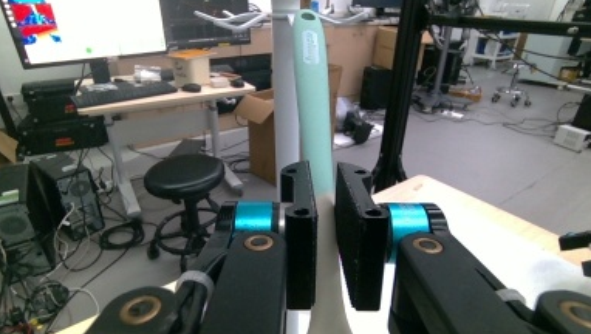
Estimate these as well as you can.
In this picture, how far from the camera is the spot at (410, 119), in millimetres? ~3430 millimetres
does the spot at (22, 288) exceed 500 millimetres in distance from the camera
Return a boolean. True
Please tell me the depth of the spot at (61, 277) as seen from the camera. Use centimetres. ~142 centimetres
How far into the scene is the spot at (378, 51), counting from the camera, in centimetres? ~354 centimetres
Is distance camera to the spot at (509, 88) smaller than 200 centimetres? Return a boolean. False
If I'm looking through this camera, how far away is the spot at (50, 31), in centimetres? ~140 centimetres
